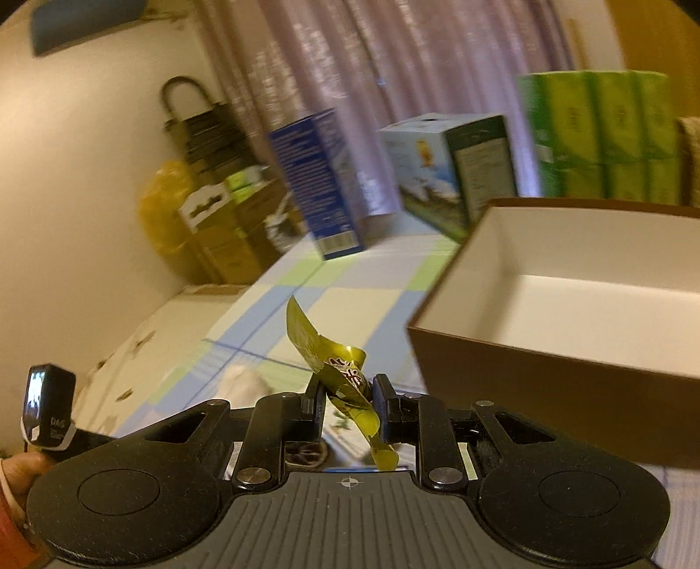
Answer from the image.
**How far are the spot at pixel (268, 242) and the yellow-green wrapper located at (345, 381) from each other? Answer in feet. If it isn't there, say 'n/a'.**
4.3 feet.

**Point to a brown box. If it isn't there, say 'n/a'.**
(546, 367)

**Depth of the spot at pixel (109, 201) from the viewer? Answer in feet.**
4.3 feet.

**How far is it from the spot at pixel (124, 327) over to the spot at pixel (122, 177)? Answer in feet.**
2.7 feet.

